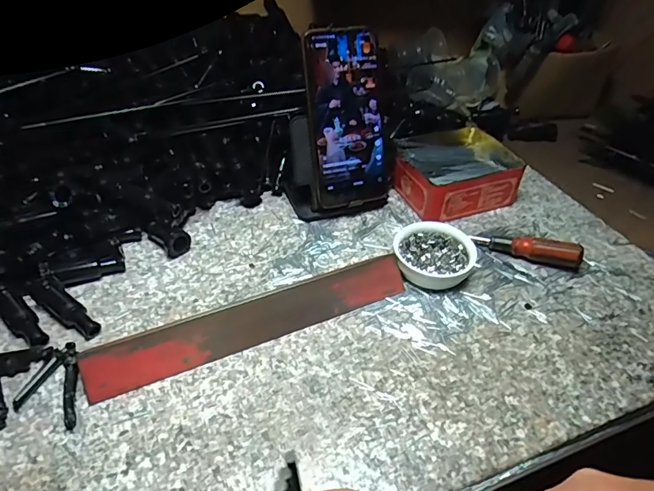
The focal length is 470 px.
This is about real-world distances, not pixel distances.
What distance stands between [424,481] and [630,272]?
30.2cm

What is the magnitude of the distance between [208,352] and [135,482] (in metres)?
0.098

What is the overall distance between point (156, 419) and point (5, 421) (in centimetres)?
10.0

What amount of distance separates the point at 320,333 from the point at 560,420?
0.604 ft

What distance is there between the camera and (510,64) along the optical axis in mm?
681

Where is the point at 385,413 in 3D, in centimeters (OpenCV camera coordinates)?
(4.1, 11.8, 32.8)

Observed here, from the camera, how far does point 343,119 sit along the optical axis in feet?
1.524

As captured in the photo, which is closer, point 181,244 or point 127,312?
point 127,312

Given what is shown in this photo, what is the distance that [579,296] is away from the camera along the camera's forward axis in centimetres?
42.2

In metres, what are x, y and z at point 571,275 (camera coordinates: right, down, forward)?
(0.230, 0.029, 0.441)

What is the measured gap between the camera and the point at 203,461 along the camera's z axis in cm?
29.9

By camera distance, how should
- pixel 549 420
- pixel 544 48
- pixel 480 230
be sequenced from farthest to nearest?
pixel 544 48 > pixel 480 230 > pixel 549 420

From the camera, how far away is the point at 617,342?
0.382 metres

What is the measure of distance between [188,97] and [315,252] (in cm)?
22.2

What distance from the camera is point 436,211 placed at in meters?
0.481

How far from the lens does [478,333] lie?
0.385 meters

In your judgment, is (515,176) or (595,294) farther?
(515,176)

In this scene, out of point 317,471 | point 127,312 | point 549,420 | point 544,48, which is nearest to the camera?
point 317,471

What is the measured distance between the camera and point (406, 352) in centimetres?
36.9

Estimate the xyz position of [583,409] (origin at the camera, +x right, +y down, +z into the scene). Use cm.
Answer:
(18.3, 11.8, 33.5)

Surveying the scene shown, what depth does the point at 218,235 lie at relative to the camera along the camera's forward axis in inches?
18.58

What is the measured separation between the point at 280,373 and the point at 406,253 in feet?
0.530

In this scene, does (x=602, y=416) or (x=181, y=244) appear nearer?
(x=602, y=416)
